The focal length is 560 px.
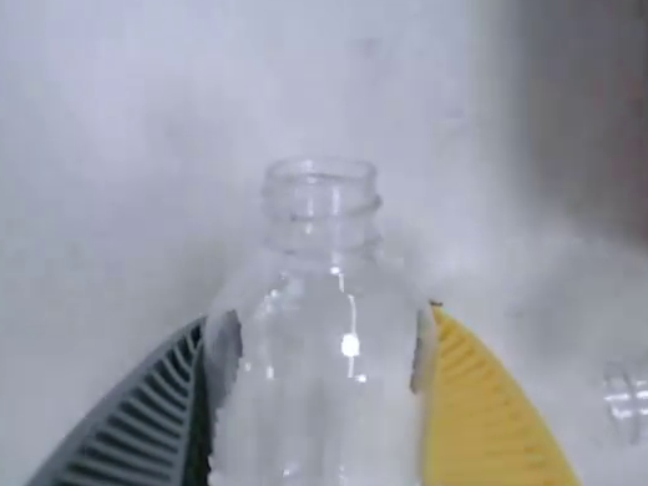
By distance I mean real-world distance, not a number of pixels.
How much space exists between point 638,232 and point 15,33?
0.487ft

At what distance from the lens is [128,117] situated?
0.425 ft

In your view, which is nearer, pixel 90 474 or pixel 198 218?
pixel 90 474

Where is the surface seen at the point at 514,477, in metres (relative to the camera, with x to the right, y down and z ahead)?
(0.034, 0.042, 0.103)

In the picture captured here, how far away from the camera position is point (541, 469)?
10.5cm

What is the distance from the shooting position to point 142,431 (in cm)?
11.3

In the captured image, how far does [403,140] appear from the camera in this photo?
0.418 feet

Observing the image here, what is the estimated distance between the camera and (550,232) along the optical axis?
12.9cm

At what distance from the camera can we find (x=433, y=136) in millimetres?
127

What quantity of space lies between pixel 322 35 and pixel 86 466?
10.0 centimetres

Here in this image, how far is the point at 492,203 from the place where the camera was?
0.13 metres

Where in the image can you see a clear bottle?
(322, 314)

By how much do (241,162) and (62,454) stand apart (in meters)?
0.07

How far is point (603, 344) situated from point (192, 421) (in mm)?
94

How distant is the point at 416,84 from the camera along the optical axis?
12.6cm

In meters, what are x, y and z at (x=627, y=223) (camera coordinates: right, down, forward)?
(0.067, -0.004, 0.128)
